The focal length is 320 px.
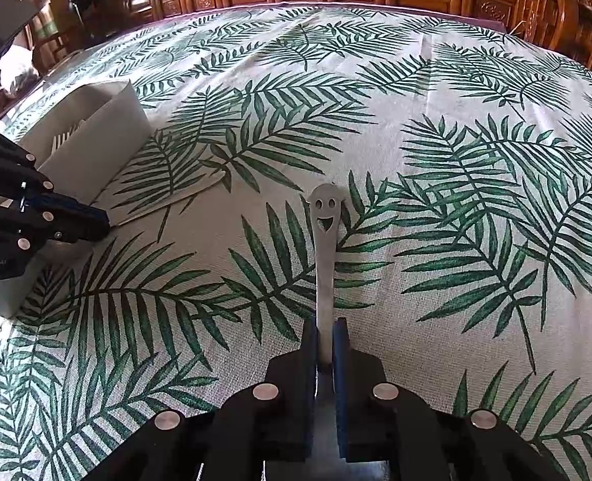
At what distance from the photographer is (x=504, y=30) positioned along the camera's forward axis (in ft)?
2.070

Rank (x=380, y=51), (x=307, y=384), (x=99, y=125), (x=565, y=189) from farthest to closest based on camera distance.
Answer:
(x=380, y=51) > (x=99, y=125) > (x=565, y=189) > (x=307, y=384)

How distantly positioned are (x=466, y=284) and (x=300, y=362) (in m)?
0.087

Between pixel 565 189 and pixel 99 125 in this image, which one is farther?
pixel 99 125

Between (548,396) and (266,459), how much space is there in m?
0.121

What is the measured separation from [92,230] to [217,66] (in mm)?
244

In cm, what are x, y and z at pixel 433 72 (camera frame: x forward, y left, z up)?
(25.3, -12.8, 16.4)

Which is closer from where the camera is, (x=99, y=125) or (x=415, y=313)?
(x=415, y=313)

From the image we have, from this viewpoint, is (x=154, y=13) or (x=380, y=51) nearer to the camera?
(x=380, y=51)

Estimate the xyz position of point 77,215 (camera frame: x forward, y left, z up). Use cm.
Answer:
(14.9, 12.6, 1.6)

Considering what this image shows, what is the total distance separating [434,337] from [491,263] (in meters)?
0.051

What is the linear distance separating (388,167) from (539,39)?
27.08 inches

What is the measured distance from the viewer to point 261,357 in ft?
0.407

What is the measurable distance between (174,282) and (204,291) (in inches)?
0.73

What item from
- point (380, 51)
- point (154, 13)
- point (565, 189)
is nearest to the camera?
point (565, 189)

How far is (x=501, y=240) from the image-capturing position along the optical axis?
0.459 feet

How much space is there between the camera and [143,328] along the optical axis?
0.138 m

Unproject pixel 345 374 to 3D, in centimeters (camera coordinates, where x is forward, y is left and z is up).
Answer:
(8.6, -1.4, -3.9)

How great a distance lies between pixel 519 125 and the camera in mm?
197

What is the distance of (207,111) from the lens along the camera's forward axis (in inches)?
9.71

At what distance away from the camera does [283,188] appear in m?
0.179

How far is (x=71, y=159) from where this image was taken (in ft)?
0.575

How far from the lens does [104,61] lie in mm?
484
